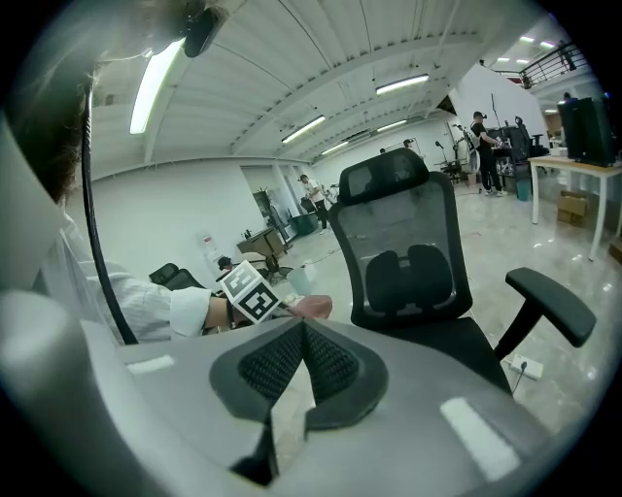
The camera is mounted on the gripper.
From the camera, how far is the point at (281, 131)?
Approx. 3.34m.

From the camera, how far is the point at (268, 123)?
Approx. 2.48m.

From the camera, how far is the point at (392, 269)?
Approx. 0.52m.

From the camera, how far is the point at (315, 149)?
Approx. 5.22m.

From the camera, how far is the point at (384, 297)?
Approx. 0.53m.

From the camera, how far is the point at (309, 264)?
Approx. 2.57m.

